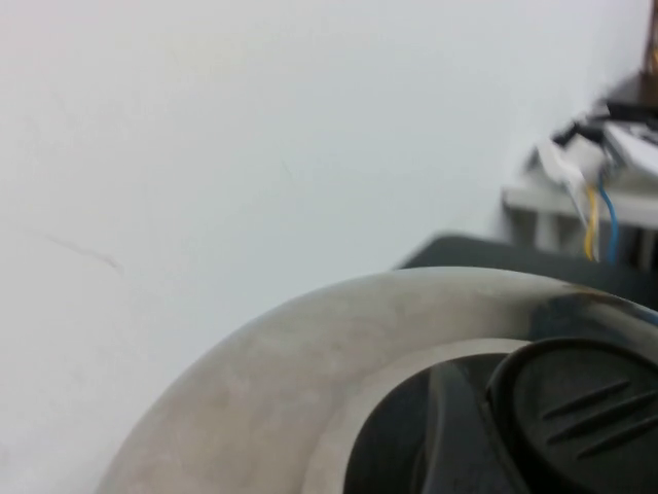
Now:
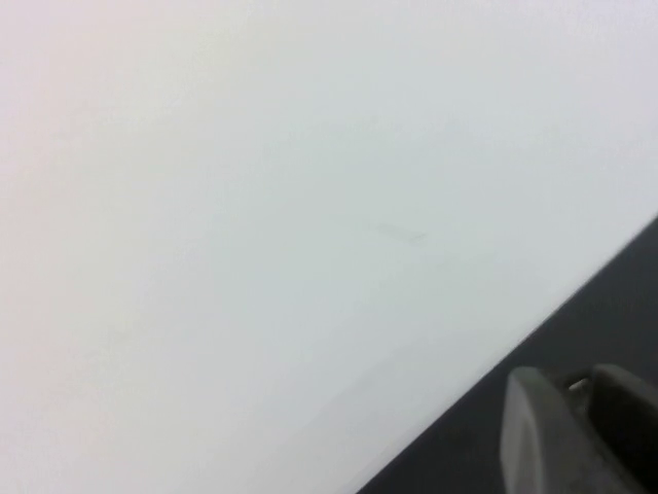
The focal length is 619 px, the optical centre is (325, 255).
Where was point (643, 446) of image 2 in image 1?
on the gripper
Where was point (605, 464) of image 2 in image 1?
on the gripper
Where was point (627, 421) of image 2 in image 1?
on the gripper
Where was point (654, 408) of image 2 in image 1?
on the gripper
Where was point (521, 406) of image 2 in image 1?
on the gripper
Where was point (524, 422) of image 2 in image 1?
on the gripper
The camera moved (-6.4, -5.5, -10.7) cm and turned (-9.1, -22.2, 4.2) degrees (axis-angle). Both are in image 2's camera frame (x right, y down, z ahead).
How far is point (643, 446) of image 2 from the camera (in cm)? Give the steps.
Same point in image 1: it moves with the camera, so can't triangulate
Depth by eye: about 9.2 cm
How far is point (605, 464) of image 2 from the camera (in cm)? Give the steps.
Same point in image 1: it moves with the camera, so can't triangulate
Depth by eye: about 7.8 cm
